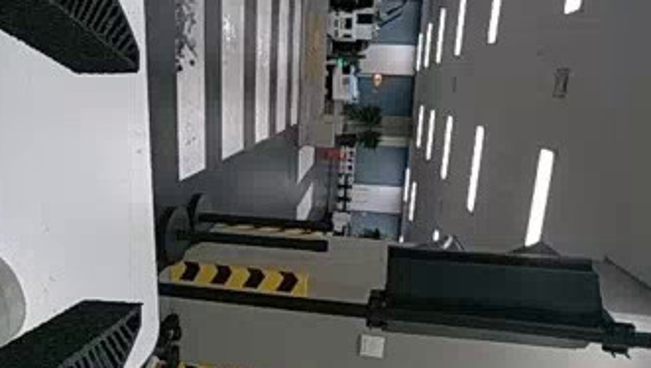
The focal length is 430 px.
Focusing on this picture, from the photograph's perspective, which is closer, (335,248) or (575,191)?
(335,248)

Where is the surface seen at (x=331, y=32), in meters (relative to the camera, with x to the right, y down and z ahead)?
(0.108, -3.135, 8.857)

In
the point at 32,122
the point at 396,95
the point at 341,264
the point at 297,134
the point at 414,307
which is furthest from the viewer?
the point at 396,95

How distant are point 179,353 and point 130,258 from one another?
2142 mm

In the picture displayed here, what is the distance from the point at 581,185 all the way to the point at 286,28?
3.488 m

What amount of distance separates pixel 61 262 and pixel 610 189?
3307mm

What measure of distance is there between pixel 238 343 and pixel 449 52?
8278 mm

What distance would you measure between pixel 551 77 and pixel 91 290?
4368 mm

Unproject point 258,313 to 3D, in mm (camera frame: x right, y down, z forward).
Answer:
(-381, 734, 2391)

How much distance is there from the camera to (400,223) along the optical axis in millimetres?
14918

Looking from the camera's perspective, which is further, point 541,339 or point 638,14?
point 638,14

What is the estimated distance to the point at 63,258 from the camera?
17.04 inches

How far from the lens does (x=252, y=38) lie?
3703 millimetres

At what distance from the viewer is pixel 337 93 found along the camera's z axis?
9134mm

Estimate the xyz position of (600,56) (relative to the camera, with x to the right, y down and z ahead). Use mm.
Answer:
(1976, -922, 3180)

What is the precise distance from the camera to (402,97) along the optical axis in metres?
14.161

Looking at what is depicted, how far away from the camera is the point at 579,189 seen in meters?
3.333

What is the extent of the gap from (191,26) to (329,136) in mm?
4373

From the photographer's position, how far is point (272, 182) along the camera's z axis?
16.242ft

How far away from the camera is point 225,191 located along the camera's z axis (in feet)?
10.762

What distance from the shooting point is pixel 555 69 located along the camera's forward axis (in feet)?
12.890

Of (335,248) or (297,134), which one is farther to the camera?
(297,134)

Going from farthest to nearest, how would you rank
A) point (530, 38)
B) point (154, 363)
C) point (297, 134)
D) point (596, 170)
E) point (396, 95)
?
point (396, 95)
point (297, 134)
point (530, 38)
point (596, 170)
point (154, 363)
